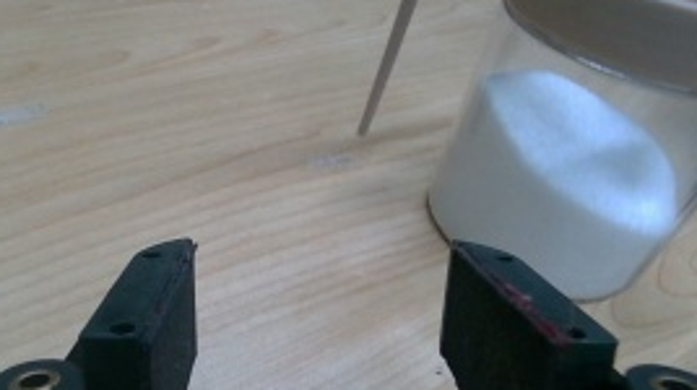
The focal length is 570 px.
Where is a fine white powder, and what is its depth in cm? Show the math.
Pixel: (552, 188)
Opposite edges: (459, 133), (664, 235)
Span in the image = sqrt((664 - 459)^2 + (235 - 133)^2) = 229 px
True span ≈ 6.8 cm
Depth = focal length * true span / span in the image = 570 * 6.8 / 229 = 16.9 cm
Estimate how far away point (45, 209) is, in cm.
18.6
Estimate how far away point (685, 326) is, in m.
0.18
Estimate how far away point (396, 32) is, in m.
0.18
